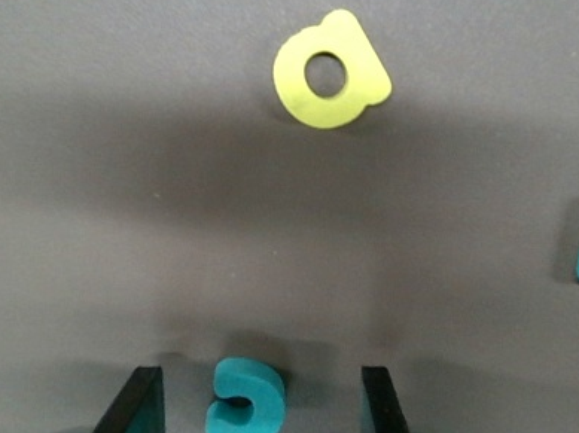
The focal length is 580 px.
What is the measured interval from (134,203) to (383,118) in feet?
0.224

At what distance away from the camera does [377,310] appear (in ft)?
0.532

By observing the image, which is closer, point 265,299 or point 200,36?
point 200,36

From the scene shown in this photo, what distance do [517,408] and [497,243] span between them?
0.053 m

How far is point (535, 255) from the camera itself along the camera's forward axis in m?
0.158

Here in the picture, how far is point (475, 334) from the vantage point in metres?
0.165

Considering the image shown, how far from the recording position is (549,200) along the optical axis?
0.153m

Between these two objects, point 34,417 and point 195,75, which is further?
point 34,417

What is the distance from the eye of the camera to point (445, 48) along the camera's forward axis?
0.140 m

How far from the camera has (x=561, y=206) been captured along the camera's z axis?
153 millimetres

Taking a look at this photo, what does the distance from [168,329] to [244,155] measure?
0.054 meters

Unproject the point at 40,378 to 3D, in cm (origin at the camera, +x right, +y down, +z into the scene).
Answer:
(-7.1, 4.6, 16.8)

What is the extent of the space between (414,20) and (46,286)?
0.120m

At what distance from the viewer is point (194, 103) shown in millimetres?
144

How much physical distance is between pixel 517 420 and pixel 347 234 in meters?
0.079

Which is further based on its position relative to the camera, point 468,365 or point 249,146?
point 468,365

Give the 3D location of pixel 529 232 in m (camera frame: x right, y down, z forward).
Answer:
(0.065, 0.004, 0.156)

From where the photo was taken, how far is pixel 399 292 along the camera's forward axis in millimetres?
161

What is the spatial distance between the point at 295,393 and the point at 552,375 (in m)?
0.075

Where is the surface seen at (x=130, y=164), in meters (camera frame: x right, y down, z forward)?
(-0.041, -0.014, 0.149)

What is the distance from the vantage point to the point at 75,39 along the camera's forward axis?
13.9cm
